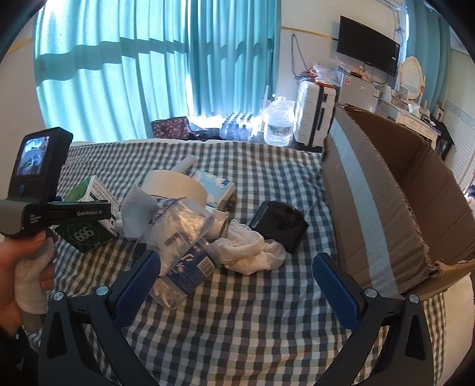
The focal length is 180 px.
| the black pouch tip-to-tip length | 2.8 inches |
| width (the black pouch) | 2.0 inches |
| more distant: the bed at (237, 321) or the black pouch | the black pouch |
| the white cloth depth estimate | 7.8 inches |
